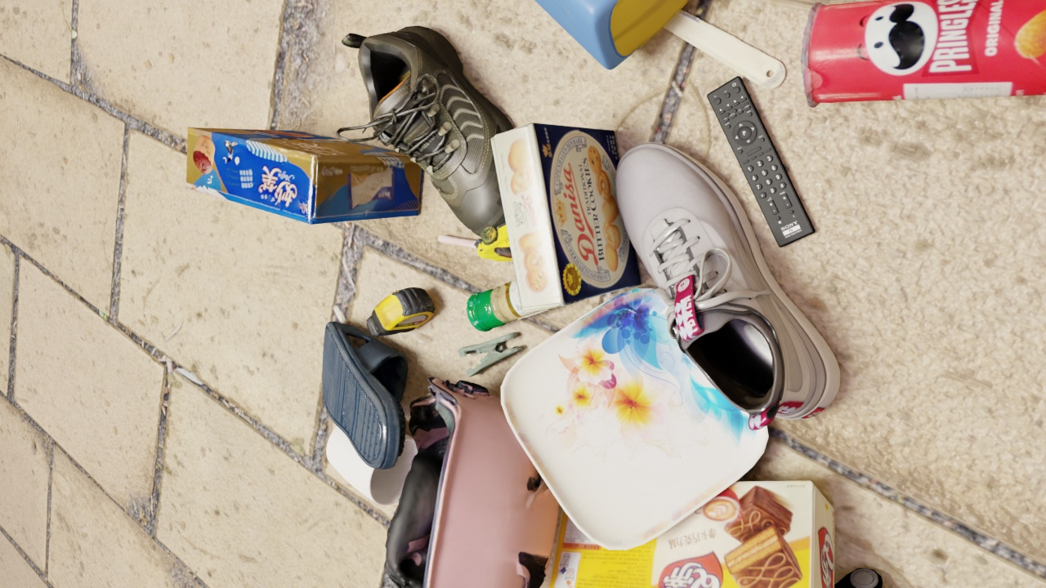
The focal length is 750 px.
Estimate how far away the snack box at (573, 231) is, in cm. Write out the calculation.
Opposite edges: (539, 123), (570, 304)
Real size across the view ≈ 15.5 cm
Size in the image = sqrt((570 - 539)^2 + (304 - 123)^2) = 184 px
Depth = focal length * real size / size in the image = 750 * 15.5 / 184 = 63.2 cm
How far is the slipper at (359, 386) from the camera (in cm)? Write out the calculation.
Opposite edges: (373, 336), (369, 466)
Real size across the view ≈ 14.5 cm
Size in the image = sqrt((373 - 369)^2 + (466 - 336)^2) = 130 px
Depth = focal length * real size / size in the image = 750 * 14.5 / 130 = 83.7 cm
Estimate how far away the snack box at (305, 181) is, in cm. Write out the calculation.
Opposite edges: (186, 158), (422, 196)
Real size across the view ≈ 25.6 cm
Size in the image = sqrt((422 - 186)^2 + (196 - 158)^2) = 239 px
Depth = focal length * real size / size in the image = 750 * 25.6 / 239 = 80.3 cm
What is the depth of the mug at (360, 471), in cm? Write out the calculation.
Opposite edges: (327, 440), (417, 453)
Real size across the view ≈ 10.6 cm
Size in the image = sqrt((417 - 327)^2 + (453 - 440)^2) = 91 px
Depth = focal length * real size / size in the image = 750 * 10.6 / 91 = 87.4 cm
